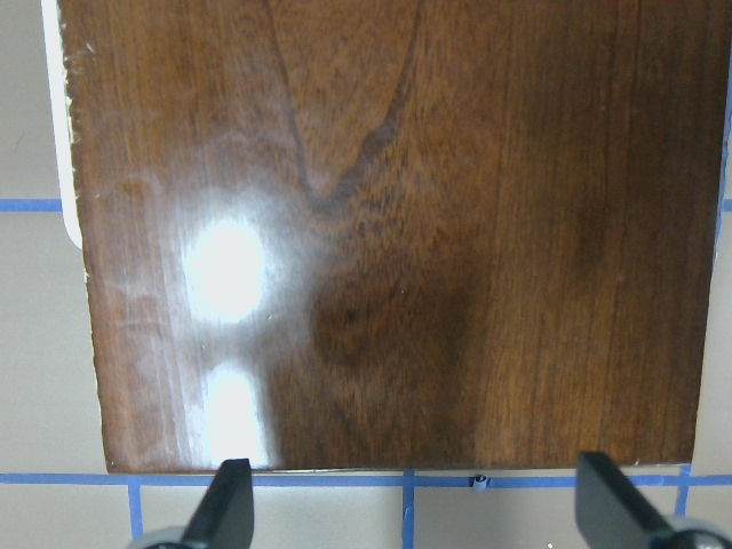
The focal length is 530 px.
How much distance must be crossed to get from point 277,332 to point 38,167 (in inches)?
12.51

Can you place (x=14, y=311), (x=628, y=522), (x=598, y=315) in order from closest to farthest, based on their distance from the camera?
(x=628, y=522), (x=598, y=315), (x=14, y=311)

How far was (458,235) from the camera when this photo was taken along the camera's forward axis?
21.8 cm

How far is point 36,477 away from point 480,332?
0.444 m

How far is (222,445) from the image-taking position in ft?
0.769

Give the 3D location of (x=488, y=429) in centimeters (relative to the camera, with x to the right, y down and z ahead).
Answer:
(5.3, 6.7, 23.4)

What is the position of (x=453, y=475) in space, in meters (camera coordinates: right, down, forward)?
(0.074, 0.174, 0.464)

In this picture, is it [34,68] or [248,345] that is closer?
[248,345]

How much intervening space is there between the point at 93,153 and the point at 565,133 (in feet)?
0.618

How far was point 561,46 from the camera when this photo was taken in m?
0.204

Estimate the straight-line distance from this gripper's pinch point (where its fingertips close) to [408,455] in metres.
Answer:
0.079

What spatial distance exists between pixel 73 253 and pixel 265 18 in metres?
0.316

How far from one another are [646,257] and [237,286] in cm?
17.0

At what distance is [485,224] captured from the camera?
0.712ft

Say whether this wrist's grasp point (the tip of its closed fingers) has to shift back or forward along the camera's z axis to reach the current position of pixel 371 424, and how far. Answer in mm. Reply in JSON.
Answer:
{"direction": "forward", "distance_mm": 73}

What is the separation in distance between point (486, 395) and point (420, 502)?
0.917 feet

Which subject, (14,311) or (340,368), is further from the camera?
(14,311)

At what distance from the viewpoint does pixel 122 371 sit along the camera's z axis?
0.747ft

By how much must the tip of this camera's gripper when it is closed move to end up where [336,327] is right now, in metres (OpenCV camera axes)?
(-0.026, -0.036, 0.065)

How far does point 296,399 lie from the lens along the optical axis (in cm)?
23.1

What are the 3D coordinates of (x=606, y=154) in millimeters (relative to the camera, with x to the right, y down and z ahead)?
(95, -49, 212)

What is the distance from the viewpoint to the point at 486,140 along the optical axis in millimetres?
211

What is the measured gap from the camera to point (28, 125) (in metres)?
0.416

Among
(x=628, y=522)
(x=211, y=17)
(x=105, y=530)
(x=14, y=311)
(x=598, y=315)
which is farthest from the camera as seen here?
(x=105, y=530)

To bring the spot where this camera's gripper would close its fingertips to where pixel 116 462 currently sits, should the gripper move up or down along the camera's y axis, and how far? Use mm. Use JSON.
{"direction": "down", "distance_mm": 25}

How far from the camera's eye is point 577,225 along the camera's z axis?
0.712ft
